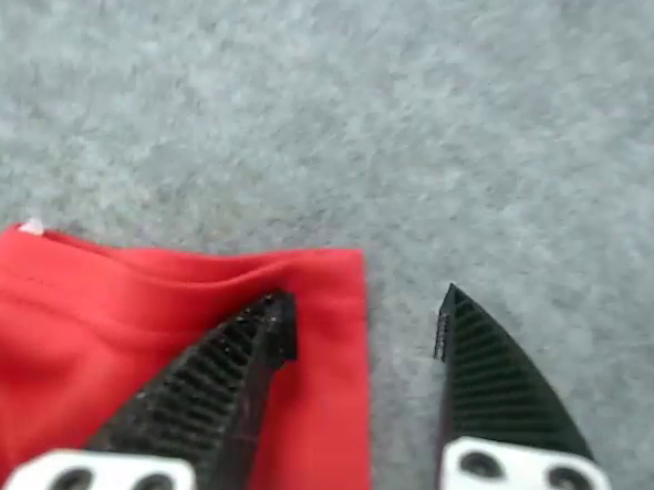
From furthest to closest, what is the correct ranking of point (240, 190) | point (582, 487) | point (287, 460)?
point (240, 190) → point (287, 460) → point (582, 487)

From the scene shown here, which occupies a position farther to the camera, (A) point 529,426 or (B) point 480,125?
(B) point 480,125

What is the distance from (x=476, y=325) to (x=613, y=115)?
9.5 cm

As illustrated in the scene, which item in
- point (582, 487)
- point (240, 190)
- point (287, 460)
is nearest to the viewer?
point (582, 487)

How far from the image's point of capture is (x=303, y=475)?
12.8 cm

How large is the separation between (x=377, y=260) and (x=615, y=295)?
6.8 cm

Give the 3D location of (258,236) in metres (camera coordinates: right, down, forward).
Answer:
(-0.020, -0.003, 0.146)

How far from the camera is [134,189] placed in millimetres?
148

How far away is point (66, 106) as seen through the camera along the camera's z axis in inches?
6.07

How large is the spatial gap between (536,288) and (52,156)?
0.484ft

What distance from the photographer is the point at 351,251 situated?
14.3 centimetres

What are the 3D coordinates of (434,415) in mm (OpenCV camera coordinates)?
(29, 45, 136)

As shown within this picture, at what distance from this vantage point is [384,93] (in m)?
0.159

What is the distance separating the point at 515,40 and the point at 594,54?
0.026m

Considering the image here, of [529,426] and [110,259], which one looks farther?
[110,259]

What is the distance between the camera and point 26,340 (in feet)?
0.431

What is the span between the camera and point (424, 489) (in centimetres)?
13.2

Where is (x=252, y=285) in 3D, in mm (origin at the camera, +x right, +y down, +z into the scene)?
(-20, 11, 135)

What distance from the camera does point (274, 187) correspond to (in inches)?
5.90

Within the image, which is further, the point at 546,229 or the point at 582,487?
the point at 546,229

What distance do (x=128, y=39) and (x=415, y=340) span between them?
0.130 m

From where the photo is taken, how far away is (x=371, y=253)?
14.6 cm
